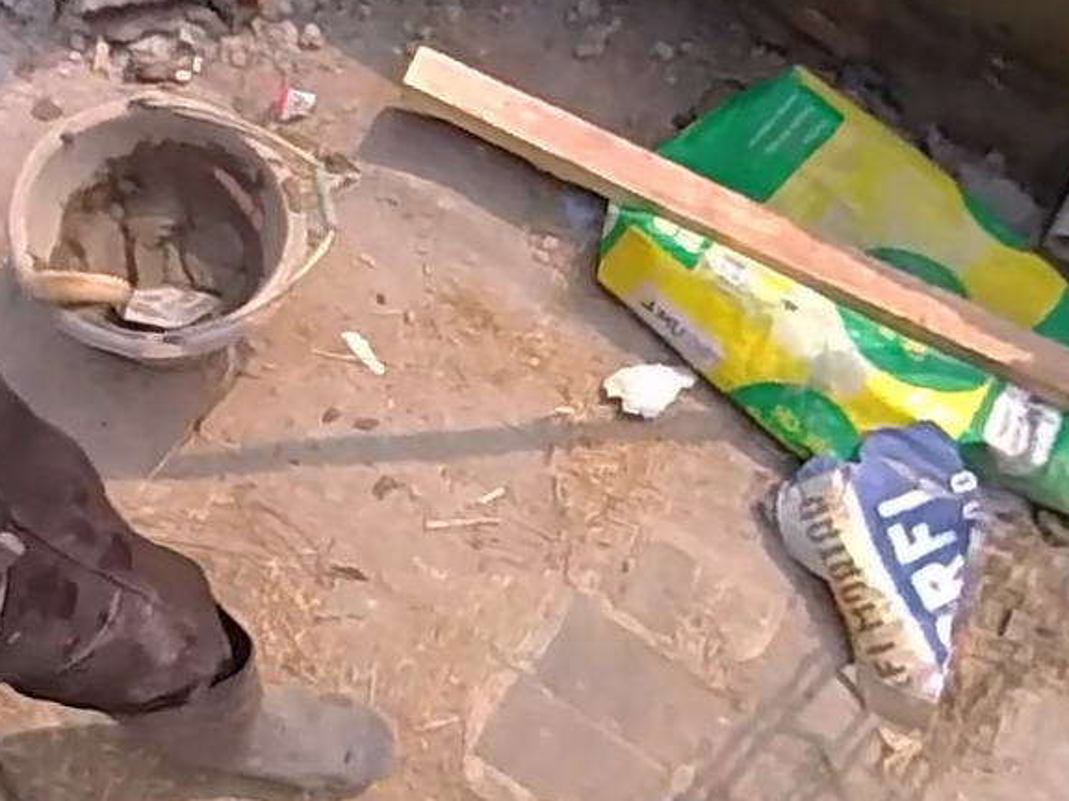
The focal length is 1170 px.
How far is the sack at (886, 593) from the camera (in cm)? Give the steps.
Edge pixels: (913, 423), (911, 727)
True span ~ 33.1 cm
Apparent span = sqrt((913 - 911)**2 + (727 - 423)**2) = 304 px
Depth = focal length * true span / apparent span = 1170 * 33.1 / 304 = 127.4 cm
